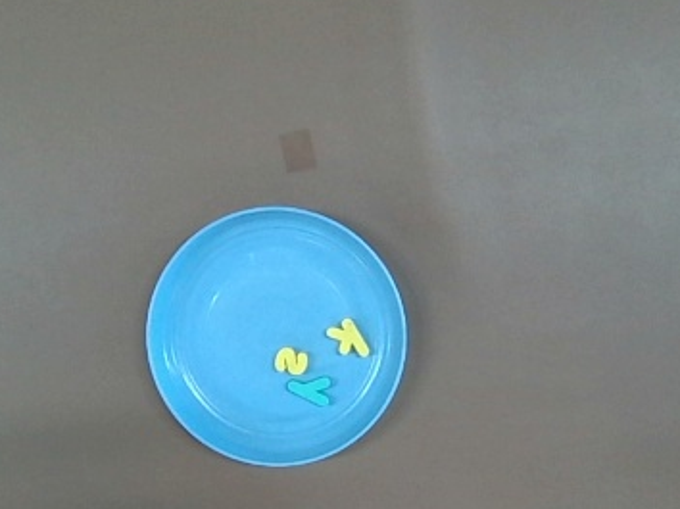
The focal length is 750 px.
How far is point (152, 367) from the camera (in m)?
0.568
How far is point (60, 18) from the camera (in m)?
0.563
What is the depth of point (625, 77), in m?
0.559
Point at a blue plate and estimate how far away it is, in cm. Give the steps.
Position in the image: (262, 281)
Edges: (146, 337), (406, 337)
Size in the image = 406 - 146 = 260 px
True size ≈ 19.7 cm
Distance from the camera = focal length × true size / size in the image = 750 × 19.7 / 260 = 56.8 cm
